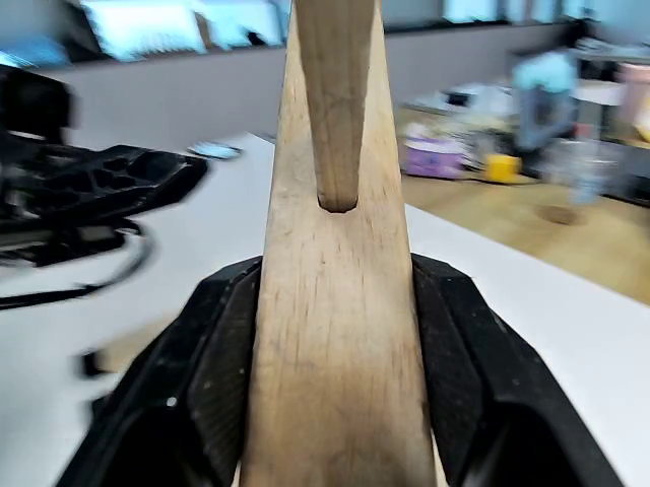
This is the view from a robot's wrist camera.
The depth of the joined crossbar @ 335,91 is 6 centimetres.
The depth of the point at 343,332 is 8 centimetres.
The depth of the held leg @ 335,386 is 7 centimetres.
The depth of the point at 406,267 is 8 centimetres.
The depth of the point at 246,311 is 8 centimetres.
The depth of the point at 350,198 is 9 centimetres.
